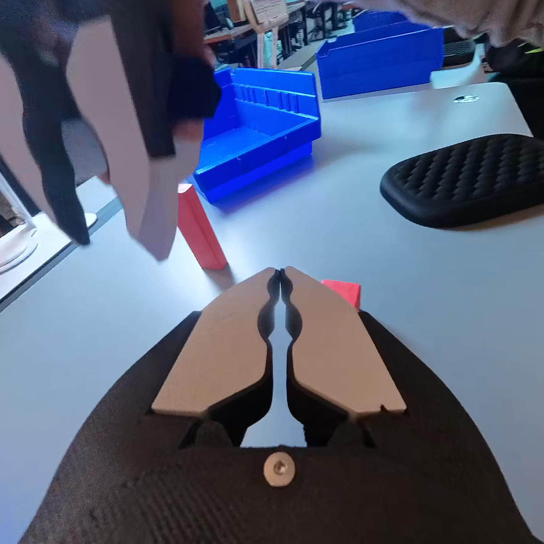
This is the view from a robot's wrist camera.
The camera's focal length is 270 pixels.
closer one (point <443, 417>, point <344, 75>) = point <443, 417>
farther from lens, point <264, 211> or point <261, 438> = point <264, 211>
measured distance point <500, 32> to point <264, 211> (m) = 0.253
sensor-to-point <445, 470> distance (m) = 0.050
